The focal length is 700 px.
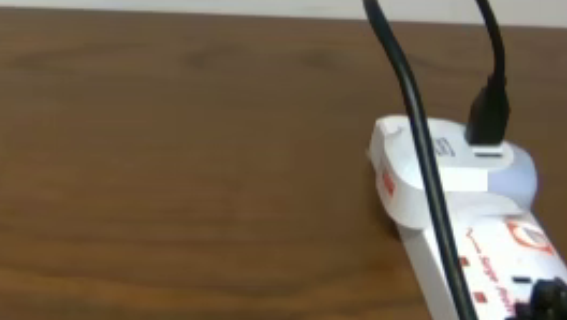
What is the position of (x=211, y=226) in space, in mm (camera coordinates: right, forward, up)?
(-39, 369, -35)

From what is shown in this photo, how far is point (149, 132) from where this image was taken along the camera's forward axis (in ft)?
1.431

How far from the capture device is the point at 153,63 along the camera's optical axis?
51.2cm

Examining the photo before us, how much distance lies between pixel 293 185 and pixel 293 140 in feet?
0.154

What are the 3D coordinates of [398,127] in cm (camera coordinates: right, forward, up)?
(5.9, 38.9, 1.8)

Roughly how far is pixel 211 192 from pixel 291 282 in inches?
3.04

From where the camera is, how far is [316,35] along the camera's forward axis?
580mm

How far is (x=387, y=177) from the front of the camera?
1.241 feet

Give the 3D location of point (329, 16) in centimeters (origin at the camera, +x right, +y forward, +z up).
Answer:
(3.8, 62.3, 12.6)

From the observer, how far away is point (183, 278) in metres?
0.335

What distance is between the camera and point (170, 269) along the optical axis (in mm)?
339

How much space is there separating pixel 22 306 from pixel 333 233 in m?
0.162

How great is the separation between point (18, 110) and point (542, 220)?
1.046 ft

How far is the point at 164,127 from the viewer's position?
0.443 meters

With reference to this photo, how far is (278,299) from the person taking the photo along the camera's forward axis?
1.096ft

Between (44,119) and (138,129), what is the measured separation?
0.063m

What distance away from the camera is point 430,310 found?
34.2 cm

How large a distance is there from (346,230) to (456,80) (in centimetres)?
20.5
